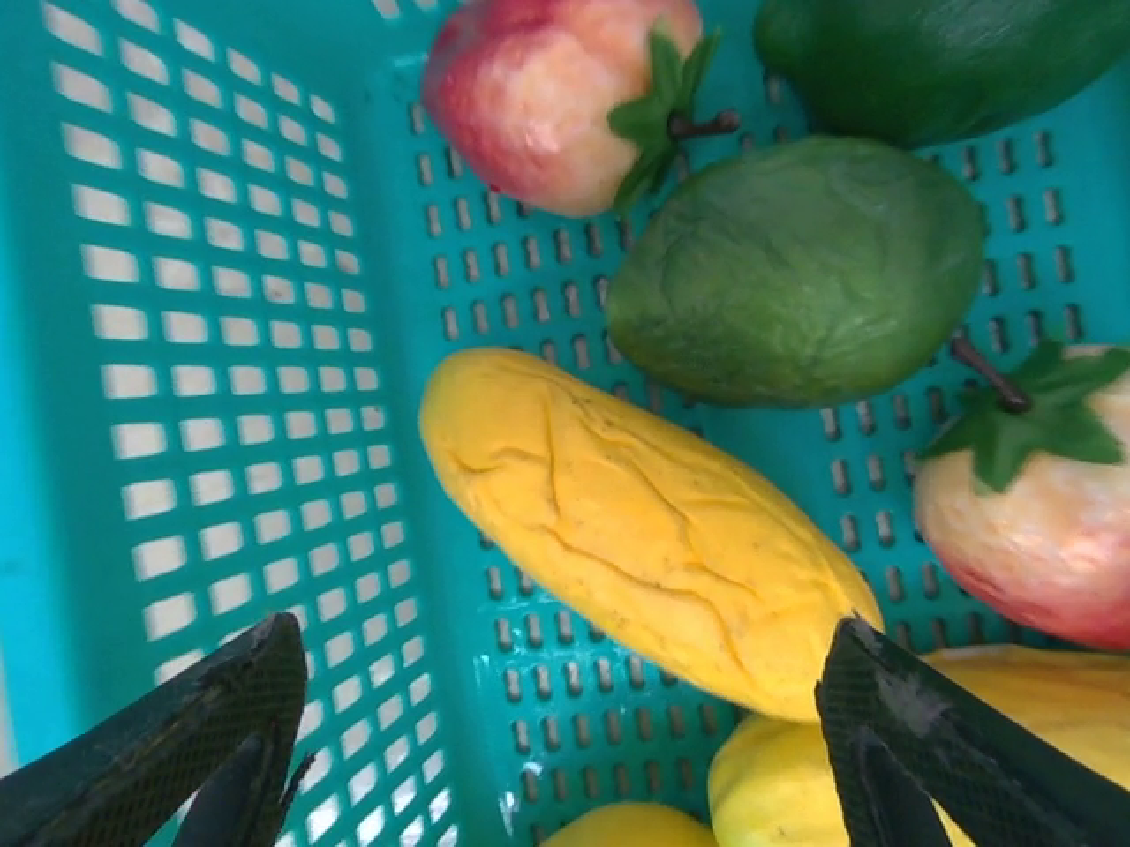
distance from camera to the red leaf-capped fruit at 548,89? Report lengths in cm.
14.7 cm.
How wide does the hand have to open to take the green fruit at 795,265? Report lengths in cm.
7.3 cm, roughly.
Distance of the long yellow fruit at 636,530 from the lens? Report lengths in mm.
Somewhere near 147 mm.
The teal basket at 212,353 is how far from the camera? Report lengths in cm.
I'd say 14.0 cm.
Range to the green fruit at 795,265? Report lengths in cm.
I'd estimate 13.3 cm.
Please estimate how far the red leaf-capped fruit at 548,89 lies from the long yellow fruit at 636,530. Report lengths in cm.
It comes to 9.5 cm.
